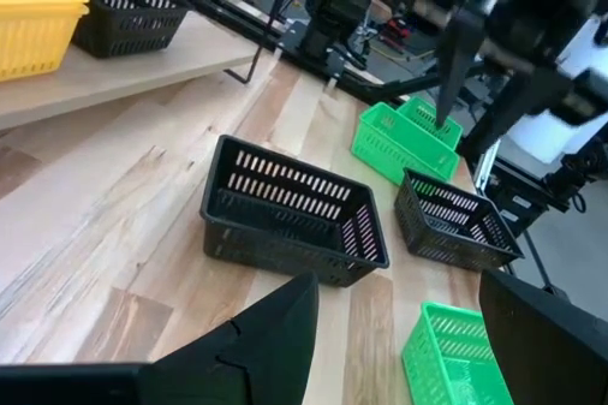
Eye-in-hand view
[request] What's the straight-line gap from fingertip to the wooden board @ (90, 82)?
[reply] 337 millimeters
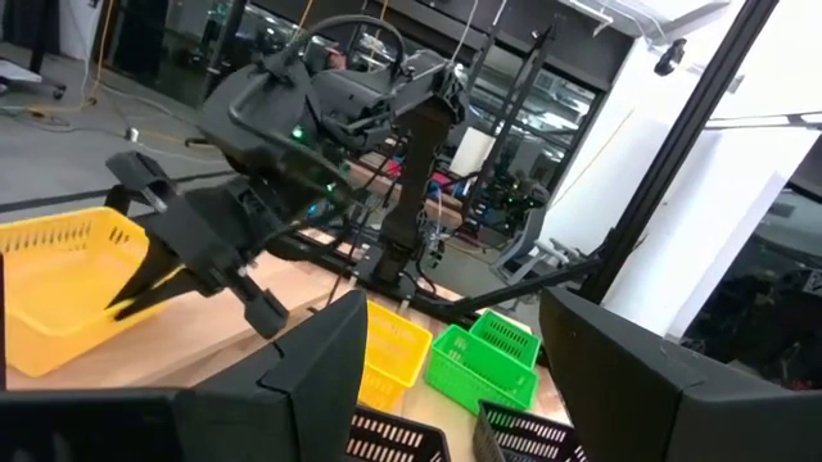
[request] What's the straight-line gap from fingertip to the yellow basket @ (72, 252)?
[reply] 449 millimeters
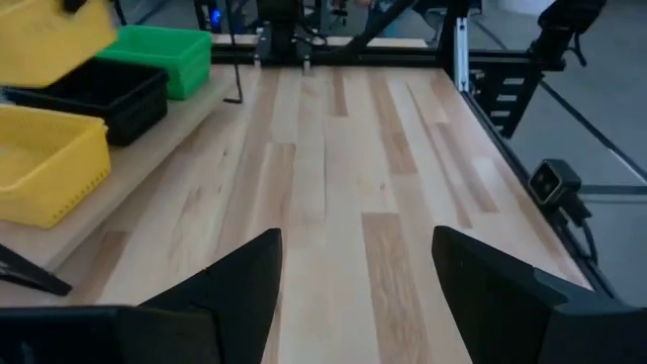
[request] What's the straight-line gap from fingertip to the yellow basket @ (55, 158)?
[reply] 314 millimeters
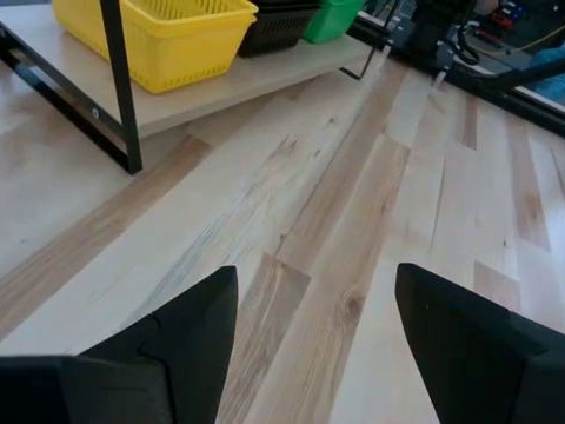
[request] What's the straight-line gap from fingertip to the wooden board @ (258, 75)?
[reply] 318 millimeters
